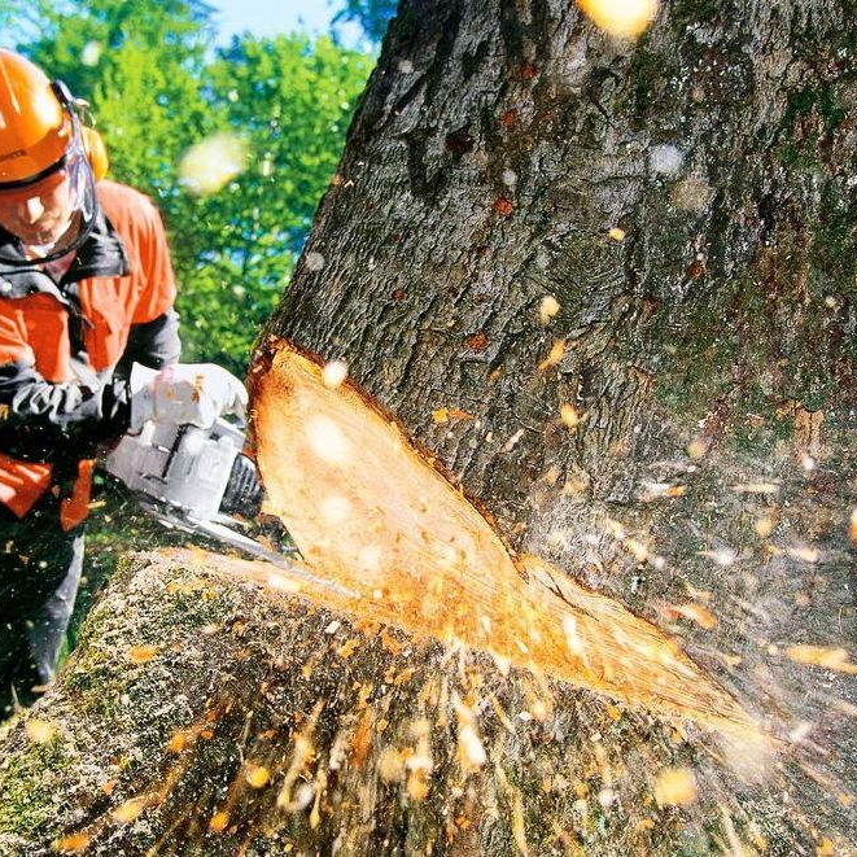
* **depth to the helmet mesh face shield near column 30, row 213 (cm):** 123.1
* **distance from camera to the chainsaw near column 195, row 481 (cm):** 125.1
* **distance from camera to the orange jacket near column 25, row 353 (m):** 1.240
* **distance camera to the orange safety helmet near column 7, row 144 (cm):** 118.7
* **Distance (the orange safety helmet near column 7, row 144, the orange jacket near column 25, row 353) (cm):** 30.5
